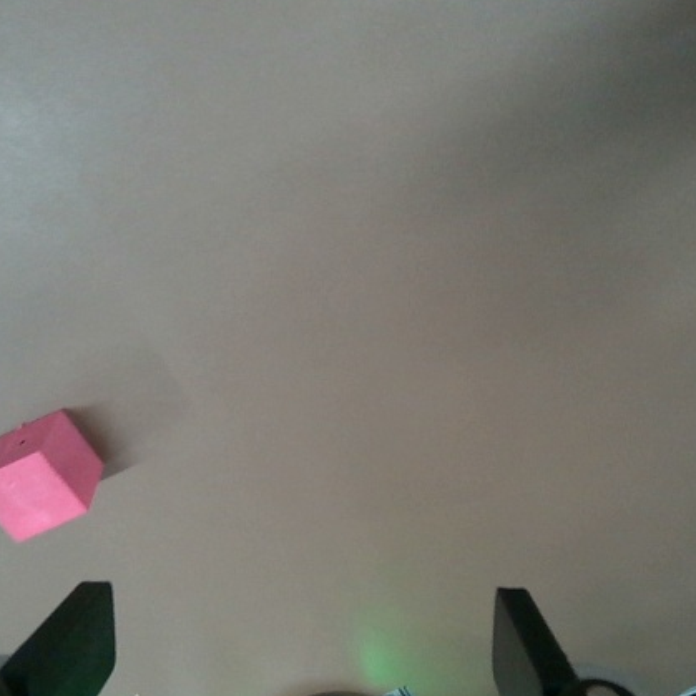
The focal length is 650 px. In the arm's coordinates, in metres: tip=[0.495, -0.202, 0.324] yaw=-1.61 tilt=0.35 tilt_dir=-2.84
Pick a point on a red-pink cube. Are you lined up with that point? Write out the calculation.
Red-pink cube: at (35, 475)
Going straight down, the gripper lands at: (272, 280)
Offset right in the picture: about -0.174 m
Offset up in the picture: about -0.115 m
Picture right, in the arm's axes = (cos(yaw), sin(yaw)) = (cos(-1.61), sin(-1.61)) = (-0.039, -0.999)
Picture up, in the arm's axes = (-sin(yaw), cos(yaw)) = (0.999, -0.039)
Move = offset right * picture right + offset up * picture up = -0.174 * (-0.039, -0.999) + (-0.115) * (0.999, -0.039) = (-0.108, 0.178) m
Goal = tip + move = (0.495, -0.202) + (-0.108, 0.178) = (0.387, -0.024) m
Distance to move = sqrt((-0.108)^2 + 0.178^2) = 0.208 m
Lined up (within 0.02 m)? 0.208 >= 0.02, so no
